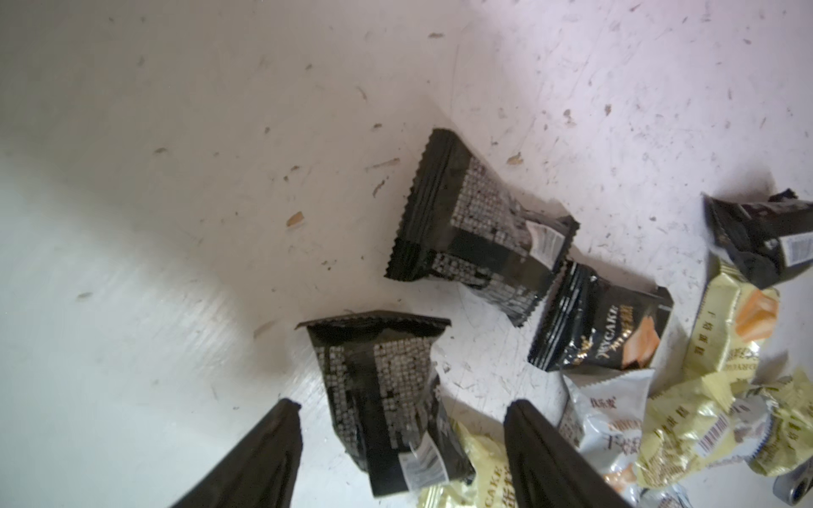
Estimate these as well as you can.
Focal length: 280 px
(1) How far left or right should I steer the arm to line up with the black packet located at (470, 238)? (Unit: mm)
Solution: right by 22 millimetres
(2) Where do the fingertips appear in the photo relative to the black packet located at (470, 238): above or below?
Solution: below
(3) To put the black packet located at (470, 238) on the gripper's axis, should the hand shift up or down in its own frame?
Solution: up
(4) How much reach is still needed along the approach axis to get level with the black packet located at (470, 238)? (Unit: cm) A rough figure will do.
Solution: 3 centimetres
